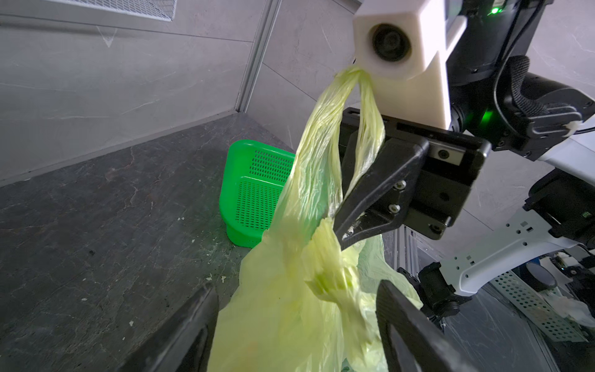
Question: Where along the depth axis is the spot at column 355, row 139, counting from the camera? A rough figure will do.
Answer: 5 in.

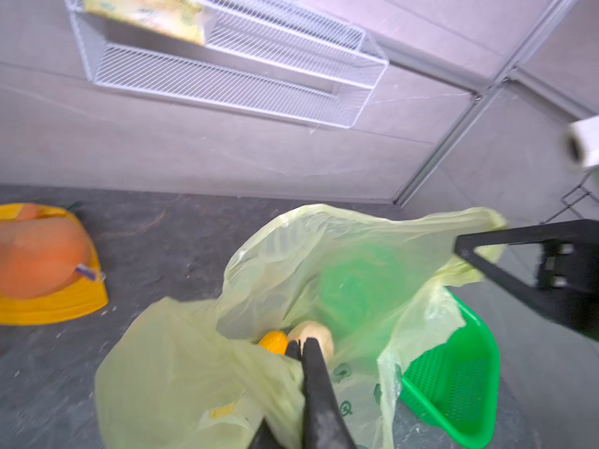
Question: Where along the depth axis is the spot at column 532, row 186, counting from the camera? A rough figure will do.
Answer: 23 in.

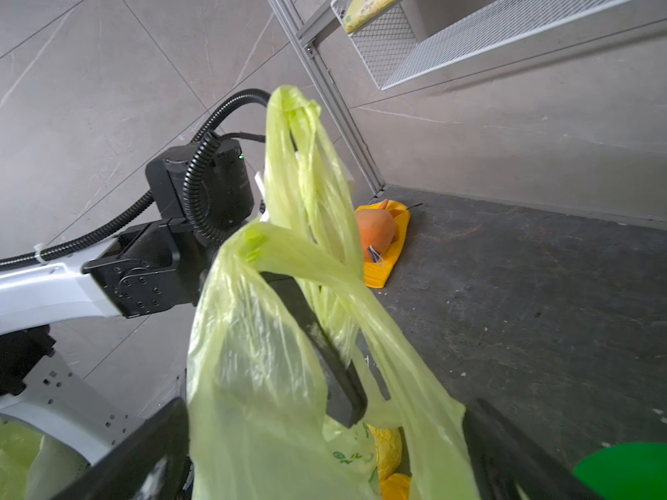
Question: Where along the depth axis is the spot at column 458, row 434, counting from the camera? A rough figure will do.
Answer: 4 in.

